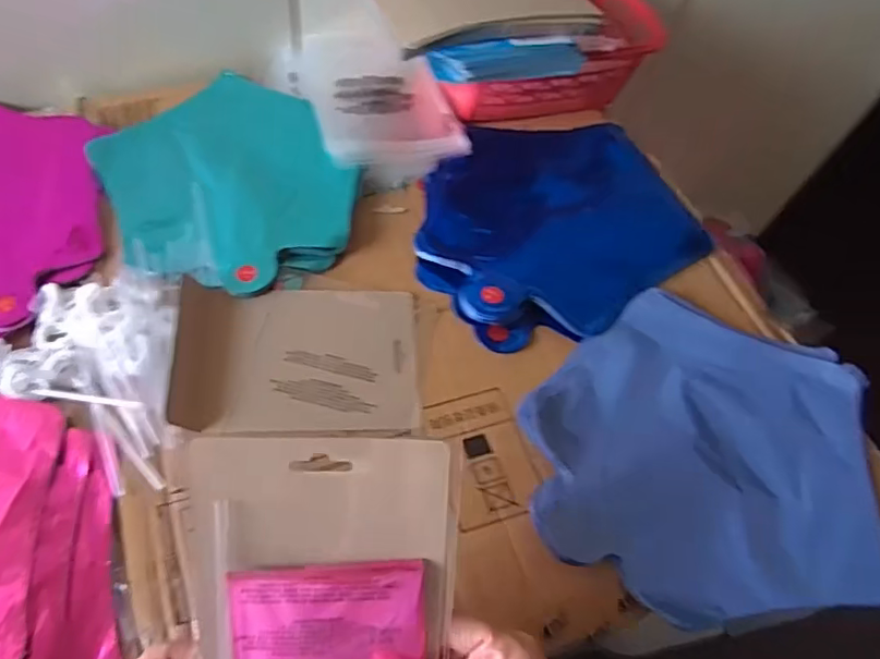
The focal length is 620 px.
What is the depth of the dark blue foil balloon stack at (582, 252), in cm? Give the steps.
Edge pixels: (414, 245), (713, 245)
Actual span ≈ 25.7 cm
Span in pixels = 713 - 414 = 299 px
Distance from the camera = focal length · actual span / span in pixels = 620 · 25.7 / 299 = 53.3 cm
